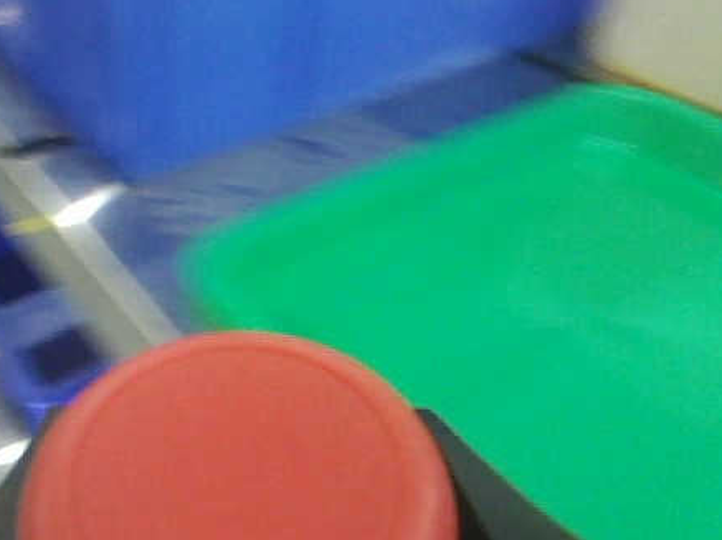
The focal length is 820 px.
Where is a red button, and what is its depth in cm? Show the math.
Position in the image: (237, 509)
Edge pixels: (22, 502), (453, 502)
Size in the image = 453 - 22 = 431 px
Physical size ≈ 4.3 cm
Depth = focal length · physical size / size in the image = 820 · 4.3 / 431 = 8.2 cm
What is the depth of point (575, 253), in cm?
40.3
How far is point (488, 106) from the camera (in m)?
0.528
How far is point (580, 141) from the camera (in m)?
0.486
